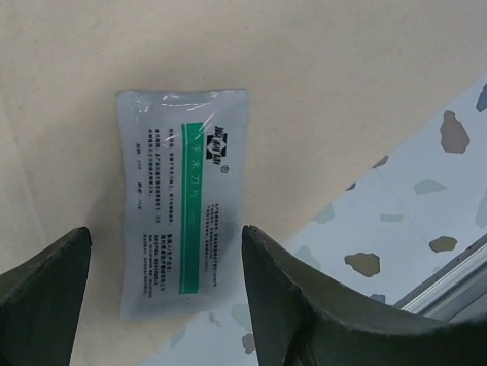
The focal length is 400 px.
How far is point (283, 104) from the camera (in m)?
0.151
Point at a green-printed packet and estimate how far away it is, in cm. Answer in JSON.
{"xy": [179, 199], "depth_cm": 15.1}
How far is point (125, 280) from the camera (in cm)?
16.0
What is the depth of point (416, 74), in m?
0.155
